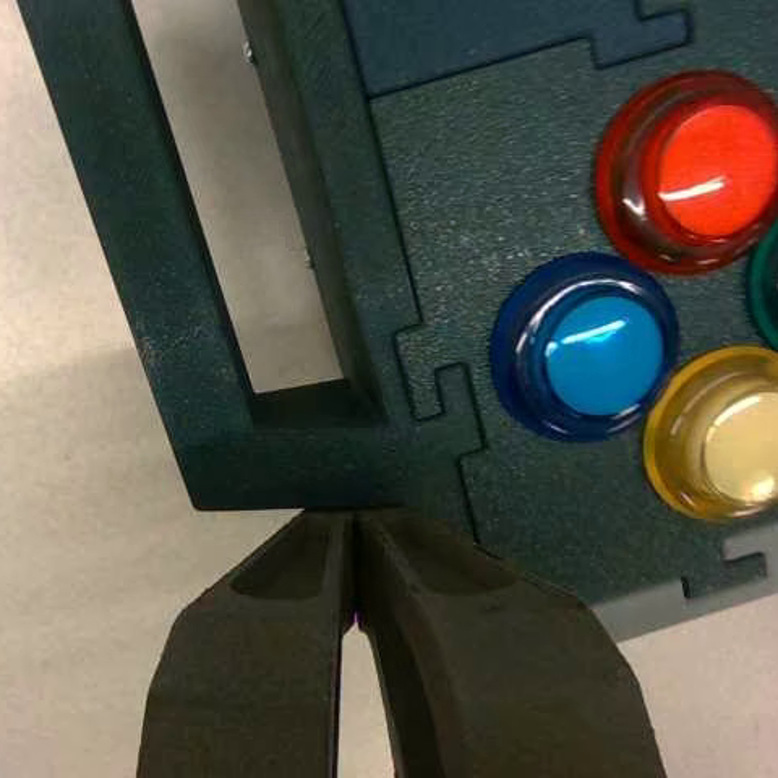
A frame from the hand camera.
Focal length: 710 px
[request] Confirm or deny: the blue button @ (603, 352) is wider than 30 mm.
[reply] No
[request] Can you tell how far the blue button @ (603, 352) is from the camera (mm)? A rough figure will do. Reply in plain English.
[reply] Close to 114 mm.
